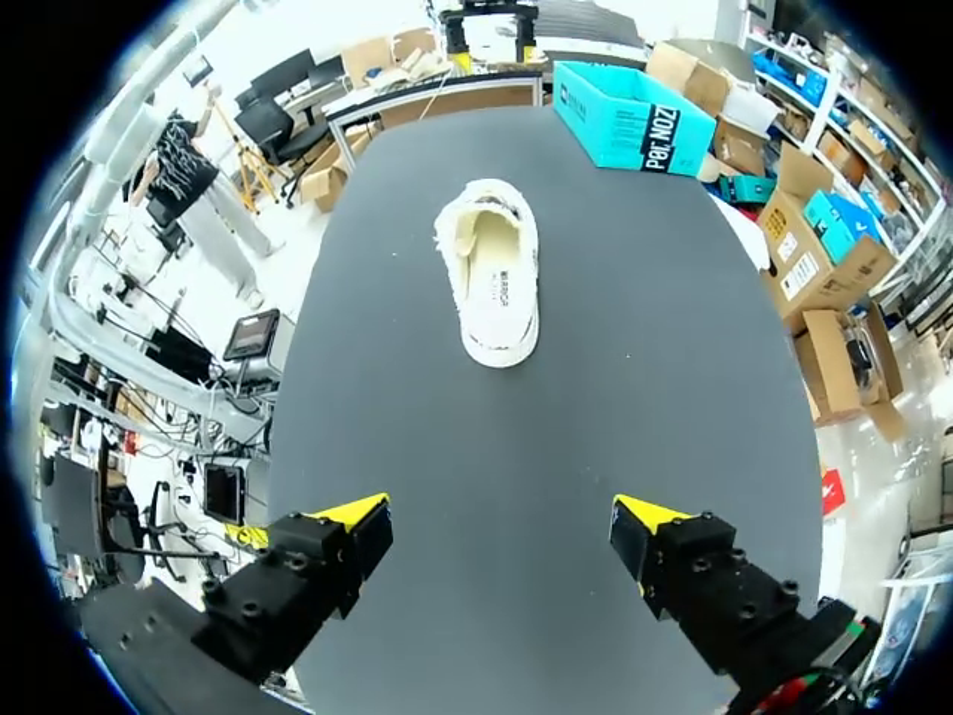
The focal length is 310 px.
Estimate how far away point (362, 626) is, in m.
0.22
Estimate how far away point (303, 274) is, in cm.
151.9
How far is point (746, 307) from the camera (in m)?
0.32
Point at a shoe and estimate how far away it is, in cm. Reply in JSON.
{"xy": [495, 271], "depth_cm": 33.6}
